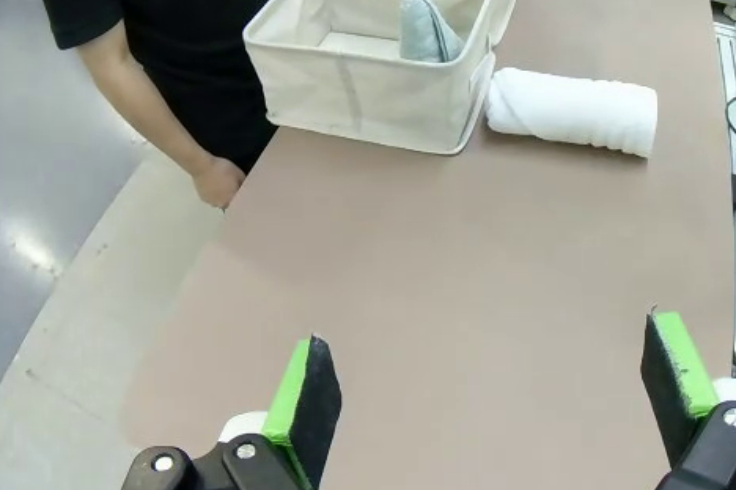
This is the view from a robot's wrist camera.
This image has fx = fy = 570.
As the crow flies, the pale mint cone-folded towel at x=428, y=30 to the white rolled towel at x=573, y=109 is 7.8 inches.
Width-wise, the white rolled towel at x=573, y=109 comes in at 3.1 inches.
